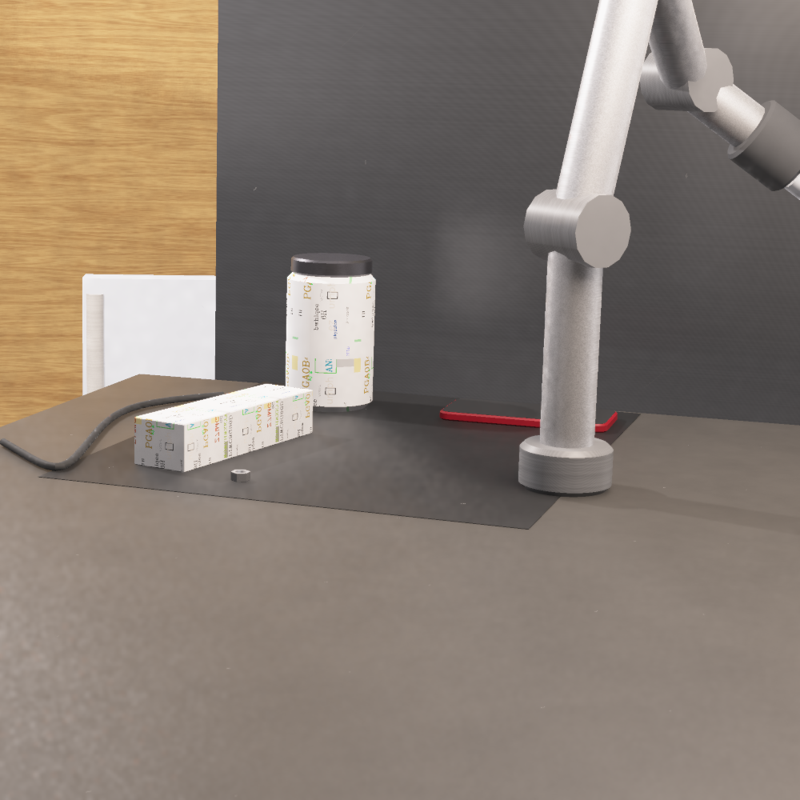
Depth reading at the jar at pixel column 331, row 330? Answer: Roughly 1.58 m from the viewpoint.
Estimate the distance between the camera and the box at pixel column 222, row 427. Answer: 1.38 m or so.
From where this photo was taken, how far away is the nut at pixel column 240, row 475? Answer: The depth is 1.31 m.
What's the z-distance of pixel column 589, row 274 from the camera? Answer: Its depth is about 1.28 m.
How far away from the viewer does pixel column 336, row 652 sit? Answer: Roughly 0.94 m.
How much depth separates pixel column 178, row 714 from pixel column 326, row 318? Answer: Pixel column 326, row 318 sits 0.73 m further back.
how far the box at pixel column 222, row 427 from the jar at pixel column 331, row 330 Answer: I get 0.23 m.
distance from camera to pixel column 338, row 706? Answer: It's about 0.86 m away.
